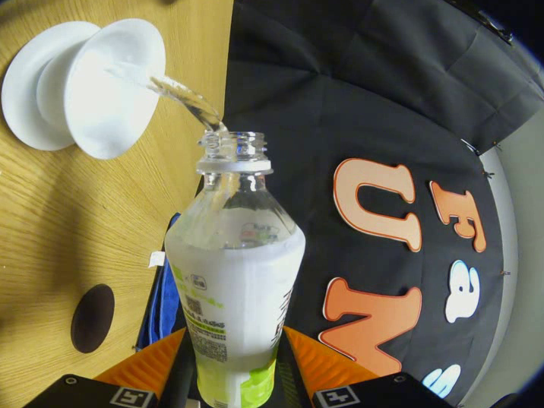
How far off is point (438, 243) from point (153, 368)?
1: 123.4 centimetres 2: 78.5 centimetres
2
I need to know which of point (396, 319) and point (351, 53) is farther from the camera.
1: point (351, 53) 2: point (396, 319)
1
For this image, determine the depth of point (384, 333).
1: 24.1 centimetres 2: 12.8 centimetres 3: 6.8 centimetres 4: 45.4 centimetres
4
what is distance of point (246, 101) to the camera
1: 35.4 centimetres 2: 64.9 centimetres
2
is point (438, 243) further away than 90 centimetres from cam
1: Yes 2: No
2
